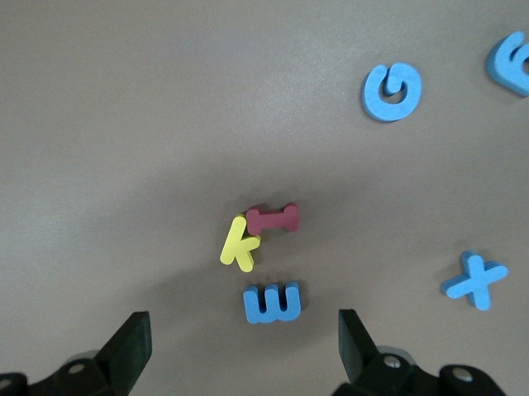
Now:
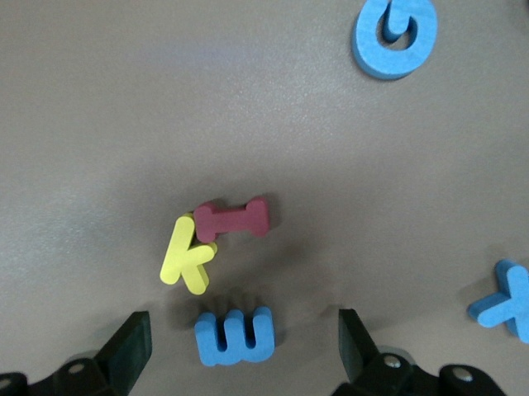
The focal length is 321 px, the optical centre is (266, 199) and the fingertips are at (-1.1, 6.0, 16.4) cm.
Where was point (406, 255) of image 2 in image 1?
[397, 246]
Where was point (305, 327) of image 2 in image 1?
[323, 298]
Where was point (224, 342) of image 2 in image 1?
[264, 307]
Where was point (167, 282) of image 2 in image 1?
[225, 263]
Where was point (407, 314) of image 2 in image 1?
[396, 289]
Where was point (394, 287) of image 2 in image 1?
[388, 269]
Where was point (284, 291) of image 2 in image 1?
[309, 271]
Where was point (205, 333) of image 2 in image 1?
[250, 300]
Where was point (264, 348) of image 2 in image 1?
[293, 311]
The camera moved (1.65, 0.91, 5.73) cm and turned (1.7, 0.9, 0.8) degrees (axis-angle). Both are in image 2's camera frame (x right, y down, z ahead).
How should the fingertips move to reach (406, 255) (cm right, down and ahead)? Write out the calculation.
In image 1: (397, 246)
Lens distortion: small
Without the rotation = (397, 246) rotated by (-1.7, -0.9, -0.8) degrees = (392, 254)
Parallax in x = 392 - 406 = -14 px
Pixels from centre = 392 - 266 = 126 px
Depth = (focal length * move right - pixels from centre * move ahead) / parallax = (321 * 1.65 - 126 * 5.73) / (-14) = (529.65 - 721.98) / (-14) = -192.33 / (-14) = 13.7 cm
Right of the camera = (x - centre x) * depth / focal length = (406 - 266) * 13.7 / 321 = 6.0 cm
Down from the camera = (y - centre y) * depth / focal length = (255 - 199) * 13.7 / 321 = 2.4 cm
Offset = (right, down, depth) - fingertips = (6.0, 2.4, 13.7) - (-1.1, 6.0, 16.4) = (7.1, -3.6, -2.7) cm
Would the fingertips close on that exact spot? no
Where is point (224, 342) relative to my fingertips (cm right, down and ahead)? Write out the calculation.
In image 1: (264, 307)
Lens distortion: small
Without the rotation = (264, 307) rotated by (-1.7, -0.9, -0.8) degrees = (261, 318)
Parallax in x = 261 - 224 = 37 px
Pixels from centre = 261 - 266 = -5 px
Depth = (focal length * move right - pixels from centre * move ahead) / parallax = (321 * 1.65 - (-5) * 5.73) / 37 = (529.65 - (-28.65)) / 37 = 558.3 / 37 = 15.1 cm
Right of the camera = (x - centre x) * depth / focal length = (224 - 266) * 15.1 / 321 = -2.0 cm
Down from the camera = (y - centre y) * depth / focal length = (342 - 199) * 15.1 / 321 = 6.7 cm
Offset = (right, down, depth) - fingertips = (-2.0, 6.7, 15.1) - (-1.1, 6.0, 16.4) = (-0.9, 0.7, -1.3) cm
Would the fingertips close on that exact spot? yes
